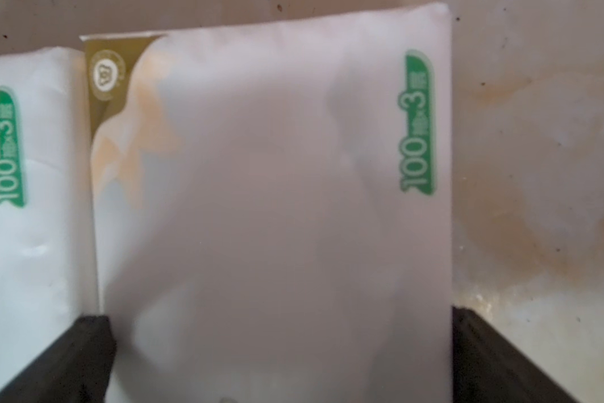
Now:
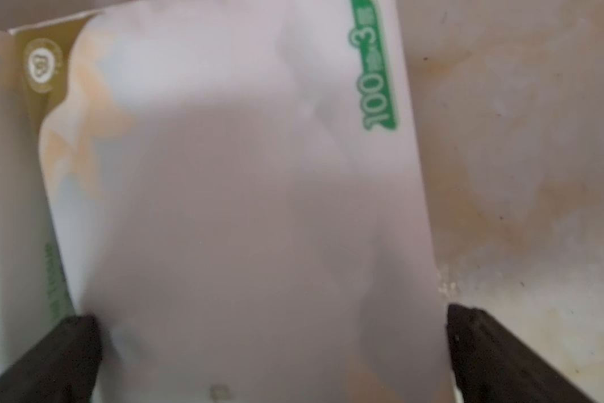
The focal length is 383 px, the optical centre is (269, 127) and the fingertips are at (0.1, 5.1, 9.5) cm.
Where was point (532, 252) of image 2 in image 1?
[590, 287]
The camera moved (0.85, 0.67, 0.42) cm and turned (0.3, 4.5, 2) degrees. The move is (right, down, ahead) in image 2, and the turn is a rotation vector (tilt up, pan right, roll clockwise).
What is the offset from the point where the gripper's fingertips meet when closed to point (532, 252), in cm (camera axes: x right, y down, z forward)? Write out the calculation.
Match in image 1: (590, 287)
Lens distortion: small, but non-square pixels can throw off triangulation
Estimated depth ≈ 13.3 cm
Right of the camera ≈ 9.1 cm
Down from the camera ≈ 4.1 cm
From the fingertips = (right, down, depth) − fingertips = (9.1, 4.1, 13.3) − (0.1, 5.1, 9.5) = (9.0, -1.0, 3.8) cm
Between the fingers? no
